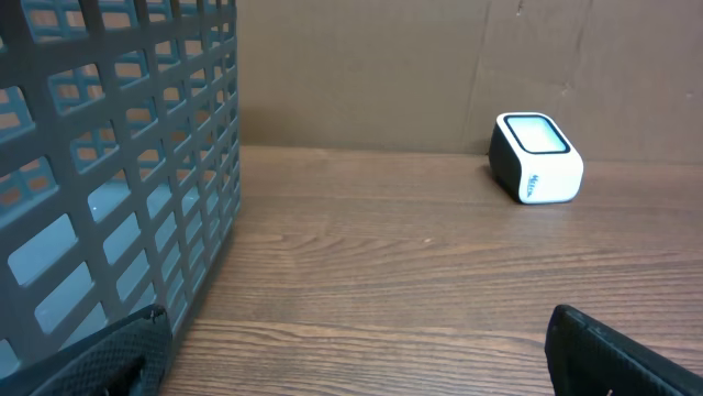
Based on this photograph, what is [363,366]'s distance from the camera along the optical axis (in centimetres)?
26.6

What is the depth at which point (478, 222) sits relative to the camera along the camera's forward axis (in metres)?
0.437

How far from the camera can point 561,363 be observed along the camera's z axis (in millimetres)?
80

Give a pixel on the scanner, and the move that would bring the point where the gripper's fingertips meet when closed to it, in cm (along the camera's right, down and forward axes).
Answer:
(537, 156), offset (23.9, -8.8, 36.2)

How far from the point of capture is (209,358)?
269 millimetres

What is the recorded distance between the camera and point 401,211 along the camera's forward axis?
1.495 feet

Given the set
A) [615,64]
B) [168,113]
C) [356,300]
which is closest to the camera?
[168,113]

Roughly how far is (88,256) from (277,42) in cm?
48.4

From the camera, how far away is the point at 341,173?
21.44 inches

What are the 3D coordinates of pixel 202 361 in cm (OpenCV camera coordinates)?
(-11.3, 12.2, 26.6)

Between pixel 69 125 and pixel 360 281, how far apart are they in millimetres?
266

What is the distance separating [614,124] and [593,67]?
0.361ft

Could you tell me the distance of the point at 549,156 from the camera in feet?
1.505

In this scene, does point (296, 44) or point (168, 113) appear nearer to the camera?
point (168, 113)

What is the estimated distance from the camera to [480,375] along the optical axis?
0.262 meters

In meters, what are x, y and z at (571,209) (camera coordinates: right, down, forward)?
(0.290, 0.014, 0.469)

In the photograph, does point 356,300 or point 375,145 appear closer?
point 356,300

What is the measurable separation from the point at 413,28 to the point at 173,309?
0.485 m
